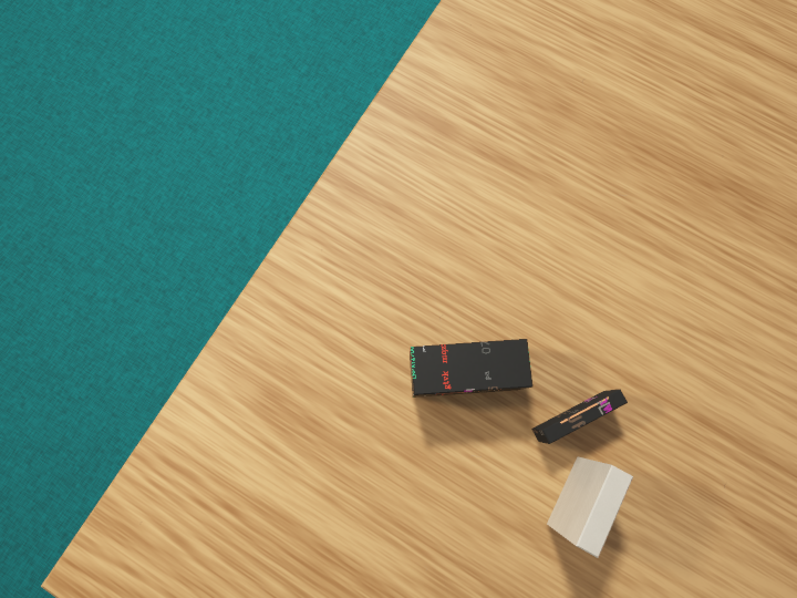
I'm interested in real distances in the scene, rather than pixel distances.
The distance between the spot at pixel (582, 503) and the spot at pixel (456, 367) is 0.112 m.
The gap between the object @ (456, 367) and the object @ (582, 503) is 0.061 m.
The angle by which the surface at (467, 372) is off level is 0 deg.
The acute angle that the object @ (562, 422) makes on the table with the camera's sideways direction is 26 deg.
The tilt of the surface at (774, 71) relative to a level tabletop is 0 deg.
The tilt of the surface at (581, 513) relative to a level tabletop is 90 deg.
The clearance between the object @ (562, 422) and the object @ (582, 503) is 0.021 m.
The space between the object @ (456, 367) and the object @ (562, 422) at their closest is 0.028 m.
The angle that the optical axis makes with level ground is 78 deg.
